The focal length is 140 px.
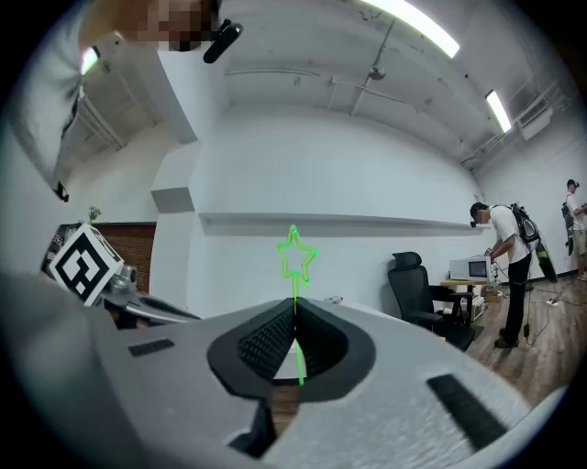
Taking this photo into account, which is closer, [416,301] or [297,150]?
[416,301]

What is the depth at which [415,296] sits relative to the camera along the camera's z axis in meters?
0.92

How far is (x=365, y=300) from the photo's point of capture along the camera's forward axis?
43.32 inches

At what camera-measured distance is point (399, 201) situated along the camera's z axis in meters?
1.26

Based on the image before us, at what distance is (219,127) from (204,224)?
4.003ft

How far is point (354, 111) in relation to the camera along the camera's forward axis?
158.9cm

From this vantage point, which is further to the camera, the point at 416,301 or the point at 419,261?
the point at 419,261

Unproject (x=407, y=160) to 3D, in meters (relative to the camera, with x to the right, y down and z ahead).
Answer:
(1.604, -1.001, 1.526)

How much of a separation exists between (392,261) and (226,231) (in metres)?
1.65

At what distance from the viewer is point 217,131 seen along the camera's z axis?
1297 mm

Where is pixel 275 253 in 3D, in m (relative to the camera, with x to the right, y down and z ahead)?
(-0.166, 0.191, 1.152)

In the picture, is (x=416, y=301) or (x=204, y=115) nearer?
(x=416, y=301)

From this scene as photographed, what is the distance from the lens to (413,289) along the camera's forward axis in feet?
3.15

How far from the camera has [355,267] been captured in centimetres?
118.4

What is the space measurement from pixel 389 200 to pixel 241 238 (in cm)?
149.1

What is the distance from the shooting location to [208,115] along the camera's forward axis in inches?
43.29

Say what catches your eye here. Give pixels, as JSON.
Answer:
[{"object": "star stick", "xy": [295, 287]}]

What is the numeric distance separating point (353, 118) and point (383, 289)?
2.31 m
